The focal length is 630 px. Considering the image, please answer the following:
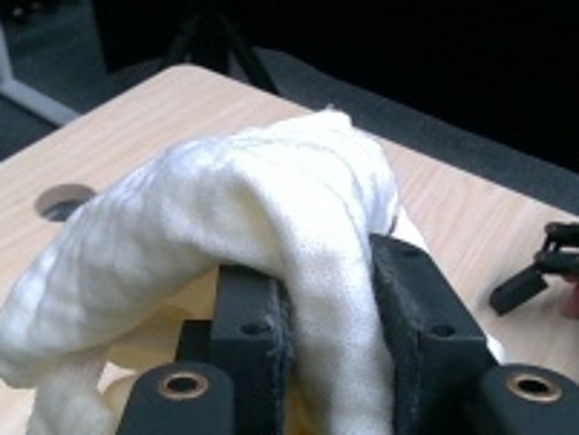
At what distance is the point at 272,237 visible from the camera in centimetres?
9.3

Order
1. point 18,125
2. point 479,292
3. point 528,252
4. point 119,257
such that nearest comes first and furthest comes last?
point 119,257 < point 479,292 < point 528,252 < point 18,125

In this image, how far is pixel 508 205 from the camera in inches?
21.70

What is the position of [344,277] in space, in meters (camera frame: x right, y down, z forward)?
(0.008, 0.009, 0.090)

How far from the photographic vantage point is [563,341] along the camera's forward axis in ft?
1.439

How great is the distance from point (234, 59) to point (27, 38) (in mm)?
846

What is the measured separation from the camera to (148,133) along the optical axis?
0.591 meters

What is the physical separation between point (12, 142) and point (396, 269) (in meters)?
1.800

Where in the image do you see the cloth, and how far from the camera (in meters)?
[231, 211], 0.095 meters

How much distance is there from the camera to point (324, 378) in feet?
0.292

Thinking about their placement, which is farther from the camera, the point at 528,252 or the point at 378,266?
the point at 528,252

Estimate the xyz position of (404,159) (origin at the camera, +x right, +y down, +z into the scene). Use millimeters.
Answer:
(107, -53, 591)

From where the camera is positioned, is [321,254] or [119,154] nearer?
[321,254]

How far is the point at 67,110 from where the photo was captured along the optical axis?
178.5 centimetres

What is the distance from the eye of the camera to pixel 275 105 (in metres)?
0.648

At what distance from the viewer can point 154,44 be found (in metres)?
1.699

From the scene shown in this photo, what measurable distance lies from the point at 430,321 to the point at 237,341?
0.025 meters

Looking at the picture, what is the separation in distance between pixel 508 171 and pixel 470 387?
1.679 metres
